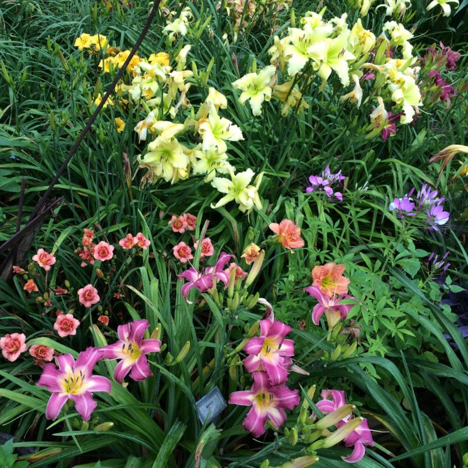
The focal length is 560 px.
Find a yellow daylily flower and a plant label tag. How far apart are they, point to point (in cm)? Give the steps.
Yellow daylily flower: pixel (332, 58), depth: about 148.9 cm
Plant label tag: pixel (211, 406), depth: about 110.0 cm
Gap across the image: about 87.2 cm
Depth gap = 148.9 - 110.0 = 38.9 cm
Distance = sqrt(gap across the image^2 + depth gap^2) = sqrt(87.2^2 + 38.9^2) = 95.5 cm
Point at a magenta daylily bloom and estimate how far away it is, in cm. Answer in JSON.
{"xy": [73, 383], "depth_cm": 102.5}
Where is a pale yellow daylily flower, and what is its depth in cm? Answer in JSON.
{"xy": [256, 88], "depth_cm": 155.5}
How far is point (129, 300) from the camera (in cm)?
157.5
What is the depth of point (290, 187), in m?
1.964
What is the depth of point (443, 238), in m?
1.705
